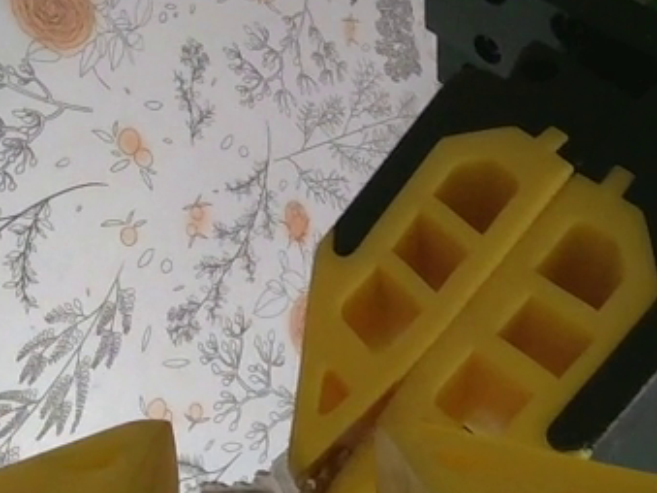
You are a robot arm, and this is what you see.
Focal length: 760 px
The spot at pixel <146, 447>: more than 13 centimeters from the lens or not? no
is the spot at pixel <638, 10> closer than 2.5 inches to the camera no
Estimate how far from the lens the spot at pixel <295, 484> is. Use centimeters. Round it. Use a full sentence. From the lens, the spot at pixel <295, 484> is about 12 centimeters away.
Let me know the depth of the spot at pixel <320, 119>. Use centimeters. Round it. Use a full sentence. Looking through the camera, the spot at pixel <320, 119> is about 43 centimeters away.
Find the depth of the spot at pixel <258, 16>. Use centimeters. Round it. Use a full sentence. The spot at pixel <258, 16> has a depth from the camera of 41 centimeters.
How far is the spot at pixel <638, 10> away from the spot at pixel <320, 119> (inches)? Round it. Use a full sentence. The direct distance between the spot at pixel <638, 10> and the spot at pixel <320, 119> works out to 13 inches.
